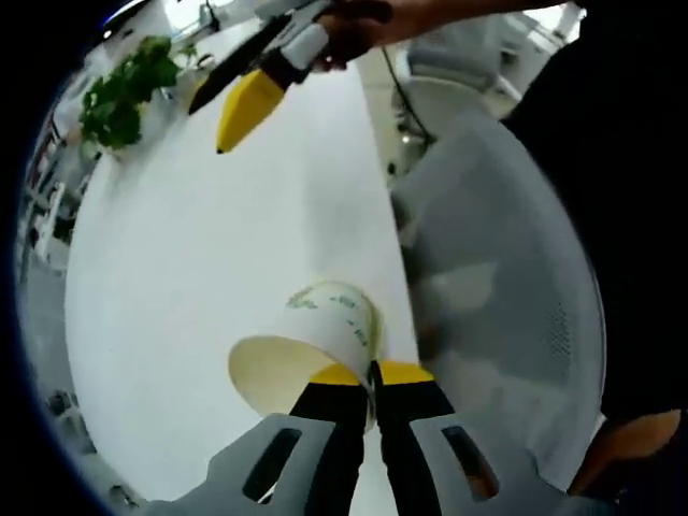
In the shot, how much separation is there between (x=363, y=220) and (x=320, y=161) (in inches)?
4.42

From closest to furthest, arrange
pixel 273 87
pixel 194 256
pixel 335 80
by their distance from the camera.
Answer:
pixel 273 87 → pixel 194 256 → pixel 335 80

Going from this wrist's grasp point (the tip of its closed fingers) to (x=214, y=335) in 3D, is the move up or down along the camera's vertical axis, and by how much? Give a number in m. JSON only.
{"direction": "down", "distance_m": 0.043}

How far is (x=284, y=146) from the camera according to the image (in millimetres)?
305

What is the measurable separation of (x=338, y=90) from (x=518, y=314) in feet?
1.49

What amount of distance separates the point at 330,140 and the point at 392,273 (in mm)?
219

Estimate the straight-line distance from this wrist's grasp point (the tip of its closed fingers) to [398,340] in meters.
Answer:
0.12

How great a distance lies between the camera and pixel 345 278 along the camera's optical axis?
0.25 meters

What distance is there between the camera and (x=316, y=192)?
0.925ft

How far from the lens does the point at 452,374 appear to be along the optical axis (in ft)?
0.74

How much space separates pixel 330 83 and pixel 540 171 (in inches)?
16.42

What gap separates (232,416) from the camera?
0.21 m

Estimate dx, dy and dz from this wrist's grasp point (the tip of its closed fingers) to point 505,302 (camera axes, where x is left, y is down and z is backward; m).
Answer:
(-0.129, -0.014, -0.051)

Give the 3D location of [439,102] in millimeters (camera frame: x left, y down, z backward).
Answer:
(-349, -749, -840)

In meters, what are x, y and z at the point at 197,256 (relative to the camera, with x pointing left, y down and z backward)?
(0.236, -0.009, -0.259)

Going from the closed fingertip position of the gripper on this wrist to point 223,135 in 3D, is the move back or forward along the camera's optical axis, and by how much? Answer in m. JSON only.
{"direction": "back", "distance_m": 0.033}

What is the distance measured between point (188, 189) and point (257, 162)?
0.14 m

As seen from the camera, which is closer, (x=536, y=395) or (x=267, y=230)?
(x=536, y=395)

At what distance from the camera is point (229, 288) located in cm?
24.9

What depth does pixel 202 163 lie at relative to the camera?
0.30 meters

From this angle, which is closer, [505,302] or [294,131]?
[505,302]

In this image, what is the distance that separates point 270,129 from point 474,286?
1.254 feet

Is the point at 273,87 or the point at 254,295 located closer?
the point at 273,87

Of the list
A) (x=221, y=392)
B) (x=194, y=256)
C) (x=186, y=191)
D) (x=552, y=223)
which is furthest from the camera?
(x=186, y=191)

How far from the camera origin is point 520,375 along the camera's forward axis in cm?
15.7

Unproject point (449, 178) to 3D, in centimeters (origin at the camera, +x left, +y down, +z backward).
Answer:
(-8.4, -8.3, -20.5)

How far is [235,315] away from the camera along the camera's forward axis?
0.791 feet
